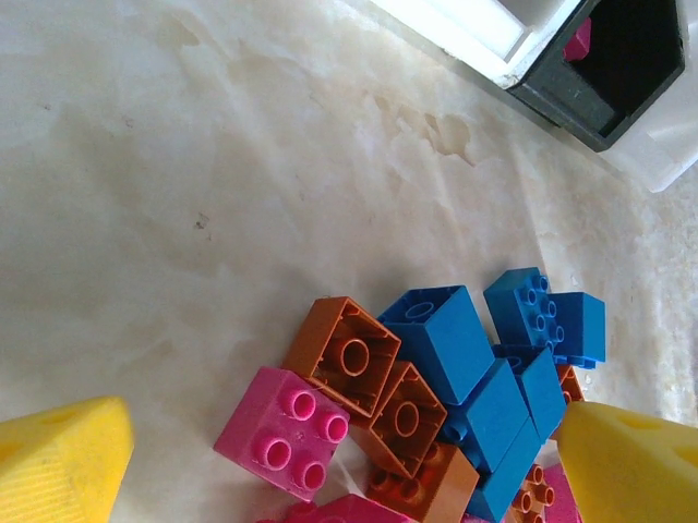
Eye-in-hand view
Input: Gripper needs to go left or right to reach the magenta brick located at column 281, row 435?
Output: left
Input: Looking at this photo, what's the depth of the magenta brick located at column 281, row 435? Use millimetres. No need to be exact.
Output: 133 millimetres
Input: Which one's nearer to the gripper jaws — the orange lego located at column 343, row 351 or the orange-brown lego brick located at column 437, row 496?
Output: the orange lego
Input: In the left-right direction, how far is the blue brick located at column 437, row 326 from the fingers? Use millimetres. No need to be exact.
Output: right: 36 millimetres
